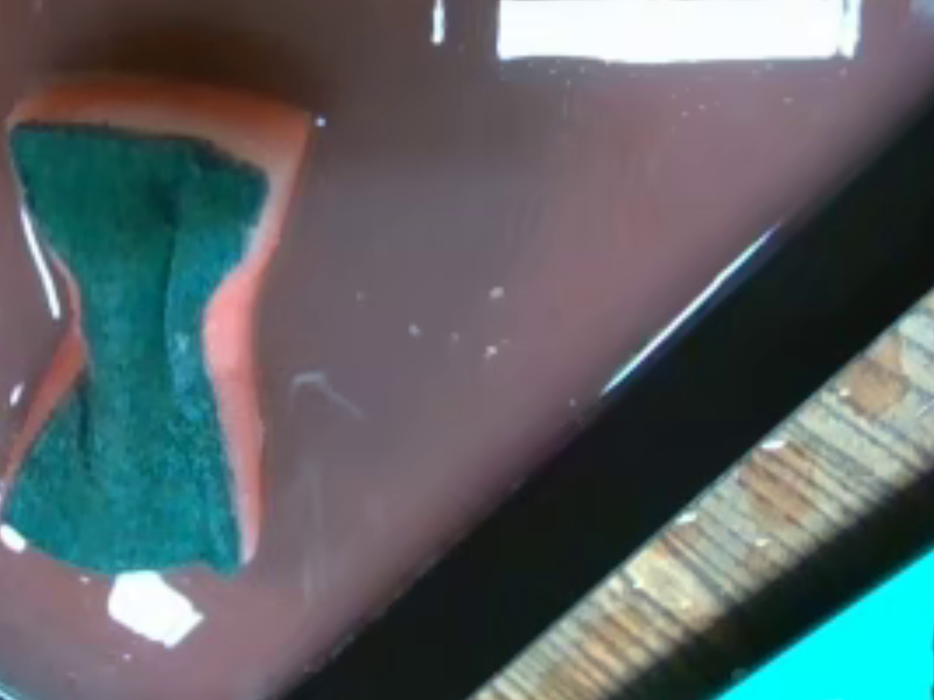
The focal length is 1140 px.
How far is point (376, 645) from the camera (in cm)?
25.5
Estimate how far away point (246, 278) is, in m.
0.215
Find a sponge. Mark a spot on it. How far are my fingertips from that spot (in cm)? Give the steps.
Where the fingertips would meet: at (382, 617), depth ≈ 9.5 cm
Sponge: at (159, 162), depth ≈ 19.3 cm
Ahead = object depth - fingertip depth = 19.3 - 9.5 = 9.8 cm
Right of the fingertips ≈ -3.9 cm
Down from the fingertips ≈ -4.3 cm
Total distance = √(ahead² + right² + down²) = √(9.8² + (-3.9)² + (-4.3)²) = 11.4 cm
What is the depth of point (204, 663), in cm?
26.2
